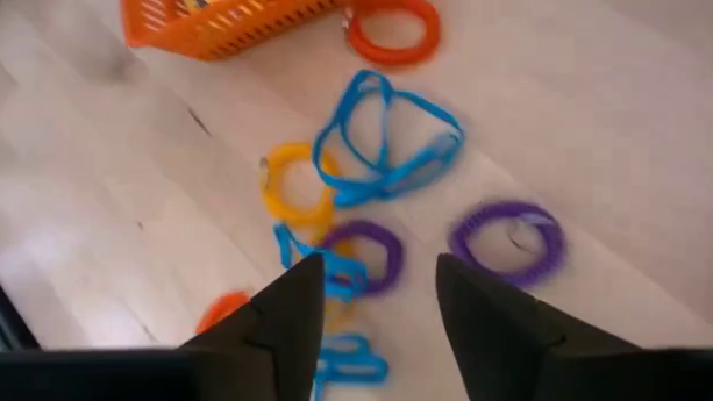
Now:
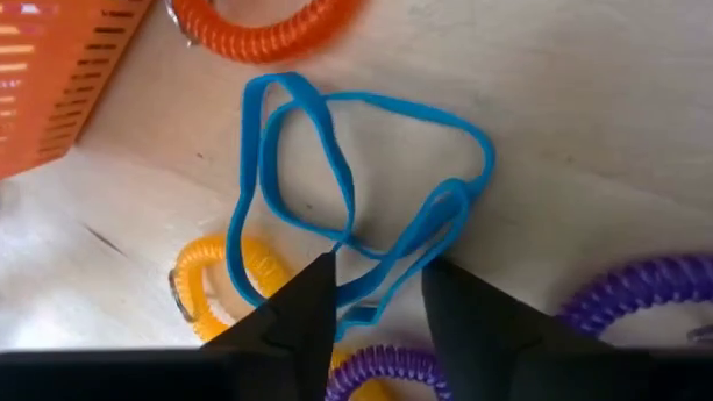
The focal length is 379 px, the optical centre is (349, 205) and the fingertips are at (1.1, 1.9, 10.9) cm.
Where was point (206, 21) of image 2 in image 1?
[355, 31]
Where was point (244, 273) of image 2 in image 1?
[320, 165]
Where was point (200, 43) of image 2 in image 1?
[349, 40]
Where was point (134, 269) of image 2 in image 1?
[212, 145]
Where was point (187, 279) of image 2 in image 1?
[271, 162]
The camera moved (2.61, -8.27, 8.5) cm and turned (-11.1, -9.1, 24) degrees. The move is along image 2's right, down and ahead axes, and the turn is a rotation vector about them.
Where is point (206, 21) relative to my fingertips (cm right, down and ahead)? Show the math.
In image 1: (355, 31)
Lens distortion: small
With the camera's turn undone = (355, 31) rotated by (11.1, 9.1, -24) degrees = (322, -64)
Shift in x = 322 − 206 = 116 px
Pixels from centre = 322 − 349 = -27 px
Depth = (focal length × move right − pixels from centre × move ahead) ÷ shift = (379 × 2.61 − (-27) × 8.5) ÷ 116 = (989.19 − (-229.5)) ÷ 116 = 1218.69 ÷ 116 = 10.5 cm
Right of the camera = (x − centre x) × depth ÷ focal length = (206 − 349) × 10.5 ÷ 379 = -4.0 cm
Down from the camera = (y − centre y) × depth ÷ focal length = (21 − 205) × 10.5 ÷ 379 = -5.1 cm
Offset = (right, down, depth) − fingertips = (-4.0, -5.1, 10.5) − (1.1, 1.9, 10.9) = (-5.1, -7.0, -0.4) cm
Between the fingers? no
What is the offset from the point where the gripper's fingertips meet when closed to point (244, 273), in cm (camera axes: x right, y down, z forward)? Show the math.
In image 1: (320, 165)
Lens distortion: small
With the camera's turn undone = (320, 165) rotated by (11.1, 9.1, -24) degrees = (349, 94)
Shift in y = 94 − 273 = -179 px
Pixels from centre = 94 − 205 = -111 px
Depth = (focal length × move down − pixels from centre × move ahead) ÷ shift = (379 × (-8.27) − (-111) × 8.5) ÷ (-179) = (-3134.33 − (-943.5)) ÷ (-179) = -2190.83 ÷ (-179) = 12.2 cm
Right of the camera = (x − centre x) × depth ÷ focal length = (244 − 349) × 12.2 ÷ 379 = -3.4 cm
Down from the camera = (y − centre y) × depth ÷ focal length = (273 − 205) × 12.2 ÷ 379 = 2.2 cm
Offset = (right, down, depth) − fingertips = (-3.4, 2.2, 12.2) − (1.1, 1.9, 10.9) = (-4.5, 0.3, 1.3) cm
Between the fingers? maybe
